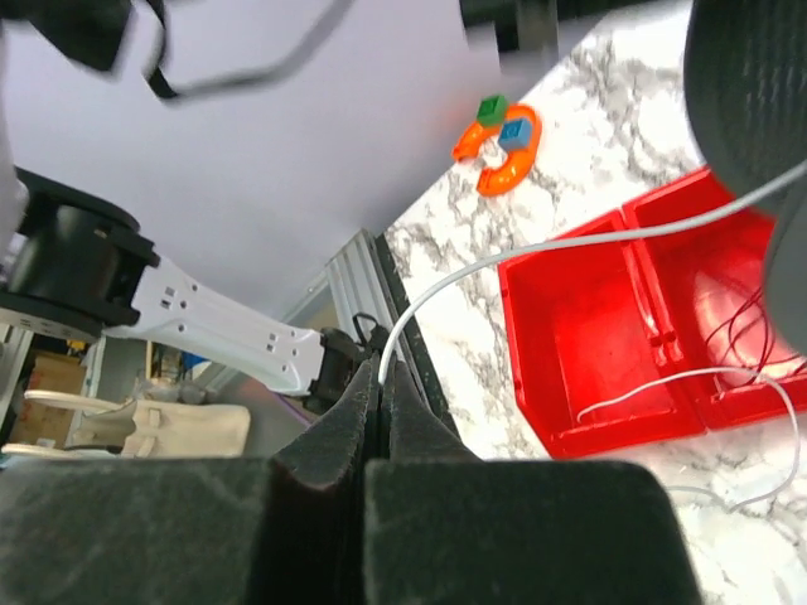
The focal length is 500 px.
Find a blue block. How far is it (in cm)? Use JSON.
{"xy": [517, 131], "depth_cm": 58.5}
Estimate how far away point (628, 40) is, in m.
0.566
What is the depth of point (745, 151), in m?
0.139
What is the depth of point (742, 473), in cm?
35.1
